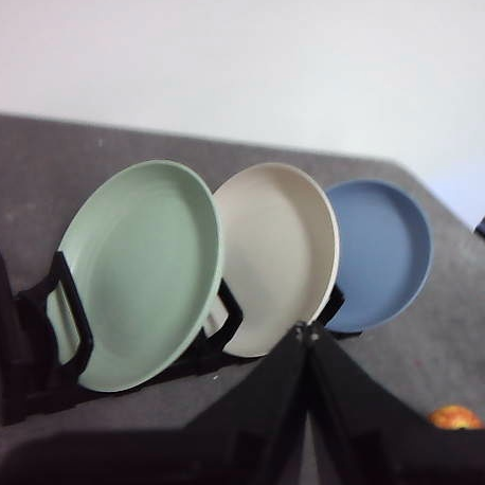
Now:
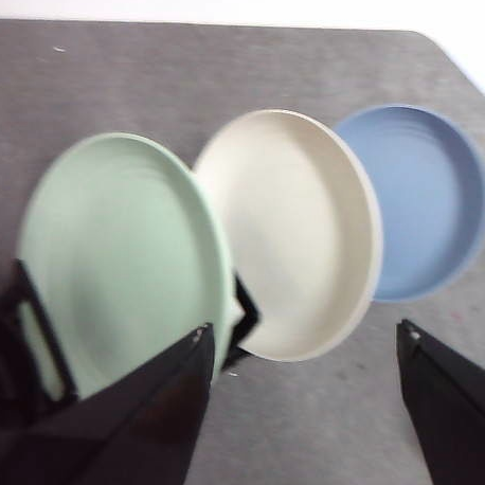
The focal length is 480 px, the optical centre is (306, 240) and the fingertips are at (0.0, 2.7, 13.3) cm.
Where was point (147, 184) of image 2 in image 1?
[168, 202]
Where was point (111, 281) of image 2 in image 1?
[128, 274]
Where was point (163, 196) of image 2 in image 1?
[179, 211]
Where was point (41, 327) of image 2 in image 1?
[69, 302]
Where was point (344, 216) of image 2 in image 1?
[313, 242]
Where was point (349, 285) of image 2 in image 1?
[314, 296]
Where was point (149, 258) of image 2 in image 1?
[161, 255]
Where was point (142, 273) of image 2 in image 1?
[154, 267]
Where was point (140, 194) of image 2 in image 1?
[161, 210]
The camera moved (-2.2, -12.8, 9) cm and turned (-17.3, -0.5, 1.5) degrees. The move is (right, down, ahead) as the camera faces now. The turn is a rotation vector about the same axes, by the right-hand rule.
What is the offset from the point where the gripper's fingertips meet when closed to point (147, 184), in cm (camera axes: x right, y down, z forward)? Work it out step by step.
In image 1: (168, 202)
Lens distortion: small
Without the rotation = (168, 202) rotated by (17.3, 0.5, -1.5) degrees = (160, 52)
Disparity in y = 52 - 184 = -132 px
Pixels from centre = 52 - 240 = -188 px
Depth = (focal length * move down - pixels from centre * move ahead) / disparity = (480 * (-12.8) - (-188) * 9) / (-132) = (-6144 - (-1692)) / (-132) = -4452 / (-132) = 33.7 cm
Right of the camera = (x - centre x) * depth / focal length = (147 - 306) * 33.7 / 480 = -11.2 cm
Down from the camera = (y - centre y) * depth / focal length = (184 - 240) * 33.7 / 480 = -3.9 cm
Offset = (right, down, depth) - fingertips = (-11.2, -3.9, 33.7) - (0.0, 2.7, 13.3) = (-11.2, -6.6, 20.4) cm
Between the fingers? no
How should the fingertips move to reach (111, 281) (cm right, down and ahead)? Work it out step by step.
In image 1: (128, 274)
Lens distortion: small
Without the rotation = (128, 274) rotated by (17.3, 0.5, -1.5) degrees = (128, 132)
Disparity in y = 132 - 281 = -149 px
Pixels from centre = 132 - 240 = -108 px
Depth = (focal length * move down - pixels from centre * move ahead) / disparity = (480 * (-12.8) - (-108) * 9) / (-149) = (-6144 - (-972)) / (-149) = -5172 / (-149) = 34.7 cm
Right of the camera = (x - centre x) * depth / focal length = (111 - 306) * 34.7 / 480 = -14.1 cm
Down from the camera = (y - centre y) * depth / focal length = (281 - 240) * 34.7 / 480 = 3.0 cm
Offset = (right, down, depth) - fingertips = (-14.1, 3.0, 34.7) - (0.0, 2.7, 13.3) = (-14.1, 0.3, 21.4) cm
Between the fingers? no
